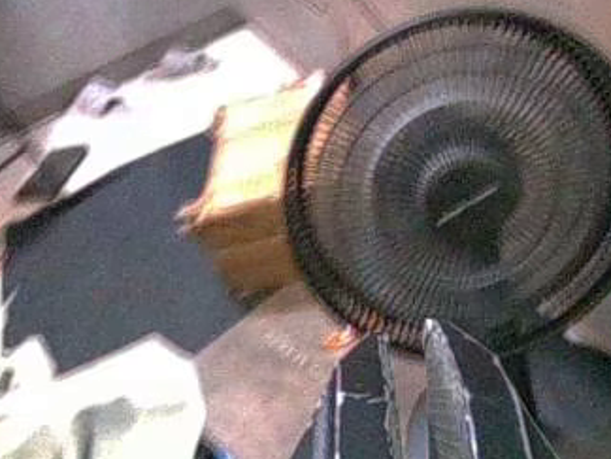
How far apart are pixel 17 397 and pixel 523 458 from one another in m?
0.536

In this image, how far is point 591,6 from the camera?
0.740 m

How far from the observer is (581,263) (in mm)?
780

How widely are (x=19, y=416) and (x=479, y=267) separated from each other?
0.459 metres

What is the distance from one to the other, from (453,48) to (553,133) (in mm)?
129

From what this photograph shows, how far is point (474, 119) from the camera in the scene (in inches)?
28.64

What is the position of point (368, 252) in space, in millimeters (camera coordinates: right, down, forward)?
(62, 23, 773)

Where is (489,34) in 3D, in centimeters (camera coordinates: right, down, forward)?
(16.3, -17.2, 69.3)

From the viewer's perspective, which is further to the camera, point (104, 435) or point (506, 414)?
point (104, 435)

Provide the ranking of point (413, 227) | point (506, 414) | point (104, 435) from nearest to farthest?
point (506, 414)
point (104, 435)
point (413, 227)

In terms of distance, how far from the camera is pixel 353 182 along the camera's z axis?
0.749 metres

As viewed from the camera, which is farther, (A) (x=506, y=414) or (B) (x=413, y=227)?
(B) (x=413, y=227)

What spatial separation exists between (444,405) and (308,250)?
2.211ft

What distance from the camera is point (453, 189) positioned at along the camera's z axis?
0.745m

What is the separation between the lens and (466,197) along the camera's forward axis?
2.453 feet

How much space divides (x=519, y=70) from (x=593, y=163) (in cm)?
12.0

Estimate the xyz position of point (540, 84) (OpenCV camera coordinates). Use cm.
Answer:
(21.5, -13.3, 71.3)

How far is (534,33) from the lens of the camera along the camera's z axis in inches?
27.12

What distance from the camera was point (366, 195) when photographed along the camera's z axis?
753mm

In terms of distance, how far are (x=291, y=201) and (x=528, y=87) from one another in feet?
0.802

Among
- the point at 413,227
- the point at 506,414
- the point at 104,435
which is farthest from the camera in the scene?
the point at 413,227

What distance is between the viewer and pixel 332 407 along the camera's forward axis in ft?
0.298
